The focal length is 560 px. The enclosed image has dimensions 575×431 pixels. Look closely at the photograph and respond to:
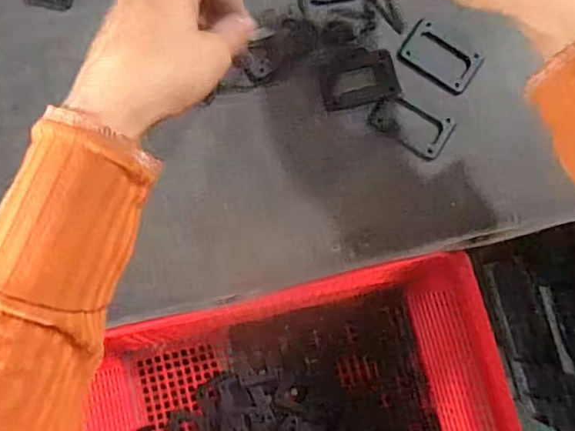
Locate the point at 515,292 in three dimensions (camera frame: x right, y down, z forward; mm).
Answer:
(336, 114, 840)

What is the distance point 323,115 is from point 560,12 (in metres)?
0.165

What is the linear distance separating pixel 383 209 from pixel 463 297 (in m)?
0.091

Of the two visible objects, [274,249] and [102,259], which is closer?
[102,259]

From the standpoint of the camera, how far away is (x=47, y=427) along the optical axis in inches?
9.95

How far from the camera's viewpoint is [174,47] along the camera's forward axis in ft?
0.857

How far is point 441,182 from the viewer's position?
38.0 centimetres

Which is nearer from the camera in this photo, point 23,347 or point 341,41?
point 23,347

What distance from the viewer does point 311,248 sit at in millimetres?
373

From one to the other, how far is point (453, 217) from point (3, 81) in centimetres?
32.1

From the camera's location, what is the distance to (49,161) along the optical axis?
237 mm

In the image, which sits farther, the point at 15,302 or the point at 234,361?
the point at 234,361

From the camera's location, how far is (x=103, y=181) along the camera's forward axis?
0.797ft

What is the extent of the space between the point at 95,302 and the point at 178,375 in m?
0.231

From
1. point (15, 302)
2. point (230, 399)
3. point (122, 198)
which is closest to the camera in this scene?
point (15, 302)

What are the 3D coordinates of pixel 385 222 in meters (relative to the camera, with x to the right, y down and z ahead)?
(0.065, 0.004, 0.376)

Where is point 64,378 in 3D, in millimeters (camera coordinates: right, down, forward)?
(-105, 77, 259)

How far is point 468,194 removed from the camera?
0.381 metres

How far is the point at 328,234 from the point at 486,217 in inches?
4.21

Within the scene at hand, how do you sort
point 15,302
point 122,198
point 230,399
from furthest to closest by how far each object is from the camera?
point 230,399 → point 122,198 → point 15,302

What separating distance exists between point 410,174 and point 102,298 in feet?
0.707

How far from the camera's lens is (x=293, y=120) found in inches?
15.05

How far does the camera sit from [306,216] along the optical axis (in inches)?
14.76
